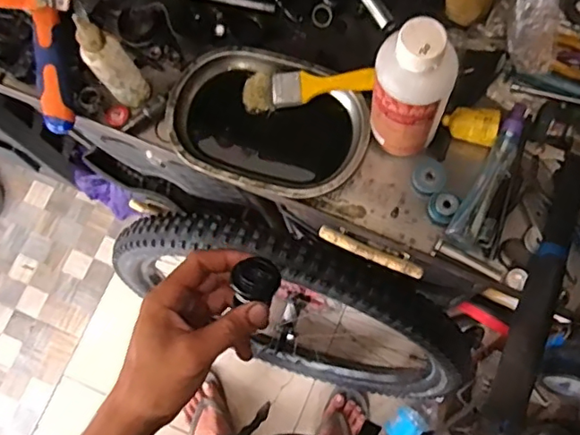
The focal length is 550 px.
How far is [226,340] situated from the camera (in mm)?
406

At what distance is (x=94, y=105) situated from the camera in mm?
657

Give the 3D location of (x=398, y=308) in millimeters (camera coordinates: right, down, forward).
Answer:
(164, 134, 805)

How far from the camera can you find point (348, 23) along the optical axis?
2.140 ft

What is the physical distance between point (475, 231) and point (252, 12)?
355 mm

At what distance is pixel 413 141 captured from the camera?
563mm

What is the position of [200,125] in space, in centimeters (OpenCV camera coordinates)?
(-10.0, -10.7, 65.7)

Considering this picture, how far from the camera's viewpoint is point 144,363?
1.318ft

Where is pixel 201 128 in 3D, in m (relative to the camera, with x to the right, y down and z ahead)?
(-0.099, -0.104, 0.658)

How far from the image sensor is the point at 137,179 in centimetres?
97.8

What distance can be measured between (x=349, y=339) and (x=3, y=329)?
916mm

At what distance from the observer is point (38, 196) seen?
1.62m

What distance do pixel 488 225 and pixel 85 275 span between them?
1.26 m

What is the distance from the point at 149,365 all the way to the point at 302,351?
0.96 meters

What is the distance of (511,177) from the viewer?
1.884 ft

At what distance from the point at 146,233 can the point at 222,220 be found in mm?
144

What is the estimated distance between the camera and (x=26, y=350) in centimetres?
150.7
